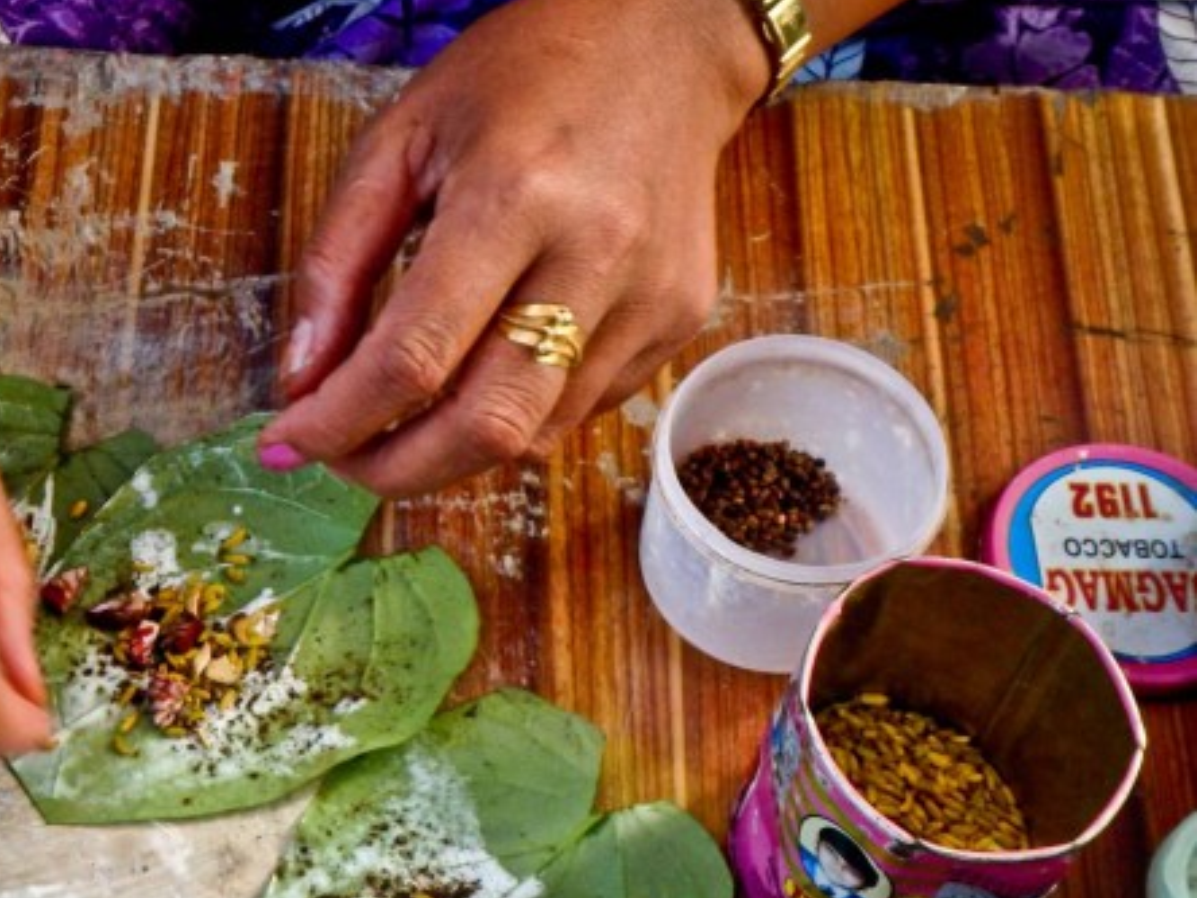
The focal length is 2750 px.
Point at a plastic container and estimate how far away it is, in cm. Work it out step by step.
Location: (820, 427)
Endpoints: (688, 640), (877, 360)
Size in pixels = sqrt((877 - 688)^2 + (640 - 360)^2) = 338 px
Real size ≈ 8.4 cm
Depth = focal length * real size / size in pixels = 2750 * 8.4 / 338 = 68.3 cm
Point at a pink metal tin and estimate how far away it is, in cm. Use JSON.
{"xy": [901, 877], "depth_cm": 58.5}
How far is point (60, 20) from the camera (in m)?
0.76
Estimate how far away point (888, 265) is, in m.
0.72
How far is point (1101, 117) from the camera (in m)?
0.74
